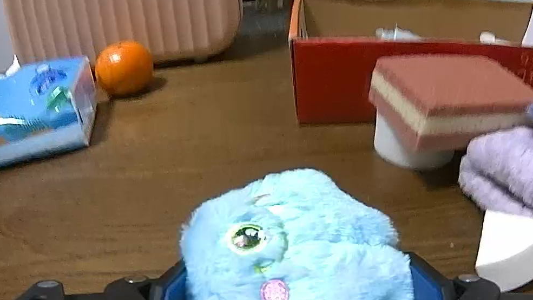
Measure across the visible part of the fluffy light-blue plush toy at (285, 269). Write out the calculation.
Actual size ≈ 7.2 cm
Edges: (185, 272), (410, 267)
Size in pixels = √((410 − 185)² + (272 − 267)²) = 225 px
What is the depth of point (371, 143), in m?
0.29
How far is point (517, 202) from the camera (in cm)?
19.3
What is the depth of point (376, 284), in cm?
11.9
